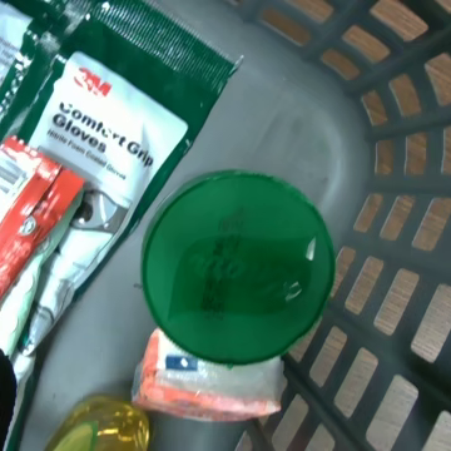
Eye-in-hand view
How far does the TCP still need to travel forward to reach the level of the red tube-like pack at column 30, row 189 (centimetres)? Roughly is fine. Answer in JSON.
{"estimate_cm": 8}
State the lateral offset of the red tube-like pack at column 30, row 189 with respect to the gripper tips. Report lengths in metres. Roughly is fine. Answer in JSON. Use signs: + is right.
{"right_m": -0.09}
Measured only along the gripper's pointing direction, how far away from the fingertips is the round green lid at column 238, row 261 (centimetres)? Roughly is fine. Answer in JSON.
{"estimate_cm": 4}
